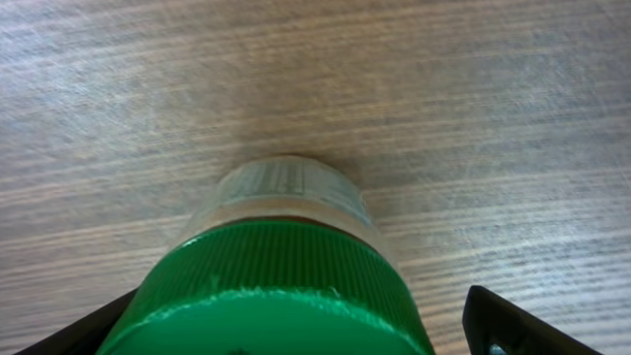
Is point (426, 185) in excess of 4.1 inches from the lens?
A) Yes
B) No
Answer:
A)
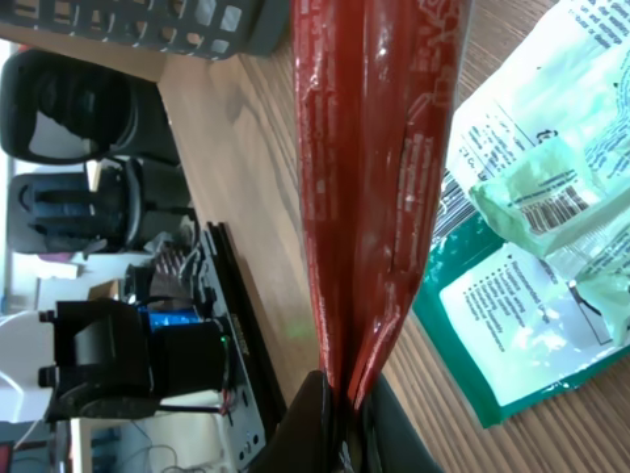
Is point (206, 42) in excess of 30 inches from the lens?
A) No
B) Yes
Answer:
A)
